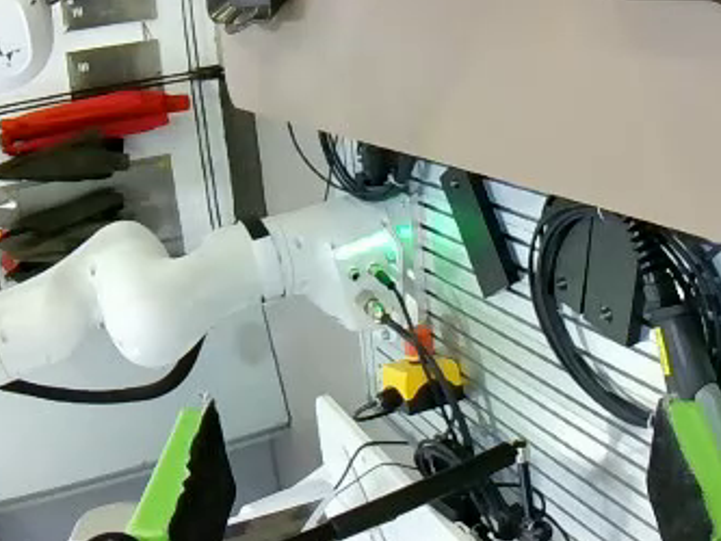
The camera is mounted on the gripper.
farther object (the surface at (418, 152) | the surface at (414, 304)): the surface at (414, 304)
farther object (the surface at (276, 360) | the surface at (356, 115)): the surface at (276, 360)
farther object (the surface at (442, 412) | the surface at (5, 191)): the surface at (5, 191)
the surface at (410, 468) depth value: 1.09 m
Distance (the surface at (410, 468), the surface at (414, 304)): 0.25 m
